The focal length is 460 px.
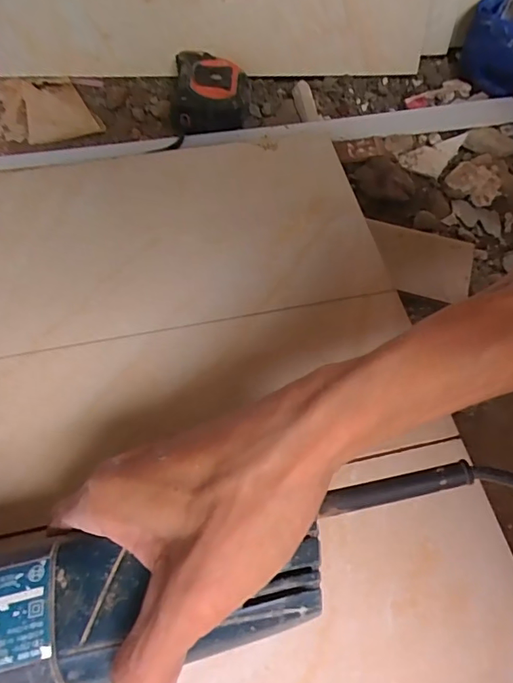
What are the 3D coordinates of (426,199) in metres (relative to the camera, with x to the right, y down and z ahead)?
(0.184, -0.154, 0.501)

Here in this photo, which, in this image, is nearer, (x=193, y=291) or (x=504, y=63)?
(x=193, y=291)

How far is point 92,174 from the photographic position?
40.6cm

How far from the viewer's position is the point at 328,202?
393mm

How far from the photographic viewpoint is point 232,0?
0.513 meters

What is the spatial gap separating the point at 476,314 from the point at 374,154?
38.4 cm

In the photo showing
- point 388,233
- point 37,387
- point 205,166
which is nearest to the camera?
point 37,387

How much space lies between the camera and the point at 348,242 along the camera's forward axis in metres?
0.376

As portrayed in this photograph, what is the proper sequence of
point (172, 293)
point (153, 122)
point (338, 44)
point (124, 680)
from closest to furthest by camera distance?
1. point (124, 680)
2. point (172, 293)
3. point (153, 122)
4. point (338, 44)

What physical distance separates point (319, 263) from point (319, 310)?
43 millimetres

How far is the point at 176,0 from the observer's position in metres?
0.507

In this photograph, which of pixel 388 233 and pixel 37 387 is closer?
pixel 37 387

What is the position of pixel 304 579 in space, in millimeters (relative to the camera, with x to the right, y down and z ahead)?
(20, 98, 190)

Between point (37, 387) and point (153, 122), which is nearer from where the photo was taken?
point (37, 387)

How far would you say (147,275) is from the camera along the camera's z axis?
0.358 meters

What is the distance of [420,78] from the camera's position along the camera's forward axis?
59.4 cm

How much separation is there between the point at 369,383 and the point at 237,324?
16.5cm

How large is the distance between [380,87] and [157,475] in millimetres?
575

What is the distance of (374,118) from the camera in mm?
534

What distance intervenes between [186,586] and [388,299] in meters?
0.252

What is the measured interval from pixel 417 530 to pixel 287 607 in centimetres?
11.8

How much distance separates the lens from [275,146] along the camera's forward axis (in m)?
0.426

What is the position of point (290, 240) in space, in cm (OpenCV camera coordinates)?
(2.7, -8.2, 37.4)
